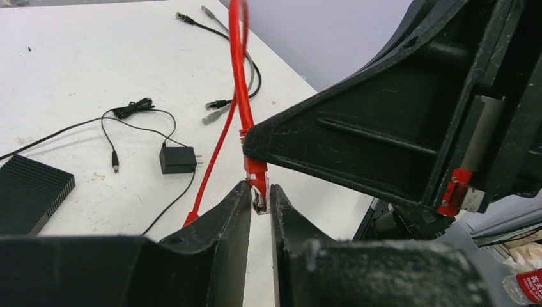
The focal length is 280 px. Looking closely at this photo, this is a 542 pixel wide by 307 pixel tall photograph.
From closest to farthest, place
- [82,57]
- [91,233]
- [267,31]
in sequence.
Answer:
[91,233] < [82,57] < [267,31]

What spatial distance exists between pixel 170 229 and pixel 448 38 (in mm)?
369

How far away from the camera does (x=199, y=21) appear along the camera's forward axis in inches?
27.68

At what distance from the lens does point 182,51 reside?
0.60 meters

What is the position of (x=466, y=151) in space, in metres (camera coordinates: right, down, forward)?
(0.075, -0.002, 0.104)

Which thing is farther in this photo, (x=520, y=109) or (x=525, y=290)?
(x=525, y=290)

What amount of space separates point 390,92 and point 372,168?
0.106ft

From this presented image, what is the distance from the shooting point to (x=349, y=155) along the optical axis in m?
0.12

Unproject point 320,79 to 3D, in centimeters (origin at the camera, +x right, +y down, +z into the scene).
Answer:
(14.8, -22.4, 80.2)

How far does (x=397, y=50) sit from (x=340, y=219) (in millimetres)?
466

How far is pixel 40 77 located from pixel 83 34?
5.26 inches

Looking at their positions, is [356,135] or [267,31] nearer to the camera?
[356,135]

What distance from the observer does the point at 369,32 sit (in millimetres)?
678

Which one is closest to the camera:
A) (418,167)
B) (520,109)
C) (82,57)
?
(520,109)

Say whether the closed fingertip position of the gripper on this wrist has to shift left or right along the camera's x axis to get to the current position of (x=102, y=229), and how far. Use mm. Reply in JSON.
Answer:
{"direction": "left", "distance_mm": 201}

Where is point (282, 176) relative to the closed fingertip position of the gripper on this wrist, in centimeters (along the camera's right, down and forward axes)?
(2.9, 2.1, 37.8)

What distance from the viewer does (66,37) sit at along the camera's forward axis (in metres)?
0.48

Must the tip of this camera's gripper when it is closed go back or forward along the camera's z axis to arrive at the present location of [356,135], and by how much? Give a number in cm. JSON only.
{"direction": "back", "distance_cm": 3.4}

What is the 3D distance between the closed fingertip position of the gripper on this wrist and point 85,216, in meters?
0.30

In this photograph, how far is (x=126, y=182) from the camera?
0.38 m

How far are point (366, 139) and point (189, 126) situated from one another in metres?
0.42

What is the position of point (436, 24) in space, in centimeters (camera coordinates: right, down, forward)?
(6.0, -4.8, 9.9)

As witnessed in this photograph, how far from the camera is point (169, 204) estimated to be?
395mm

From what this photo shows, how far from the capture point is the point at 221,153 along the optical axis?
49.3 cm

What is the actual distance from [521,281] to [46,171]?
3.066 feet

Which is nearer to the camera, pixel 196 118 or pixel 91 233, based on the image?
pixel 91 233

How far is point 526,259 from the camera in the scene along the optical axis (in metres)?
0.72
